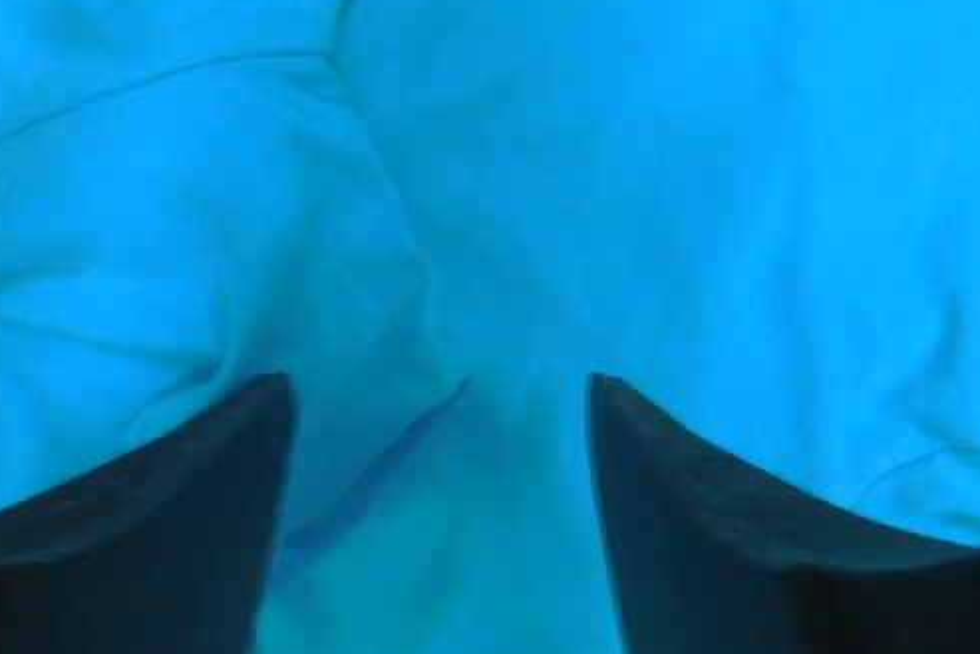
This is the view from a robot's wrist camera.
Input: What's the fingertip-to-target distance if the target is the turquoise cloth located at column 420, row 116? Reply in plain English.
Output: The separation between the fingertips and the turquoise cloth measures 0.059 m.
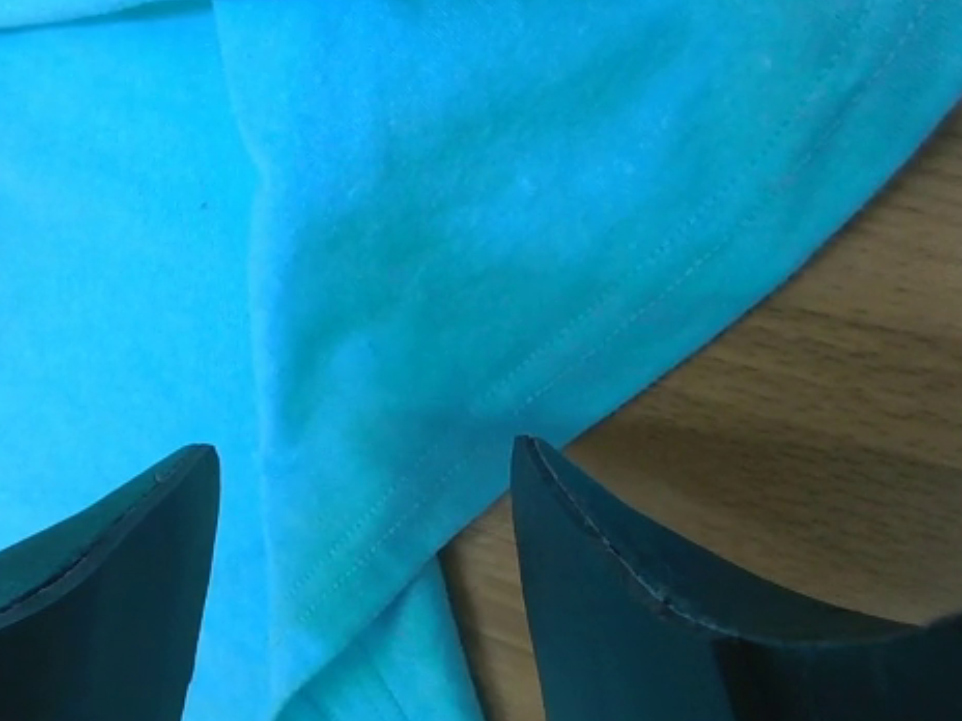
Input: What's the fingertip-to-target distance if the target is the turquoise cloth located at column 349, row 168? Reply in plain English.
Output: The separation between the fingertips and the turquoise cloth measures 0.060 m.
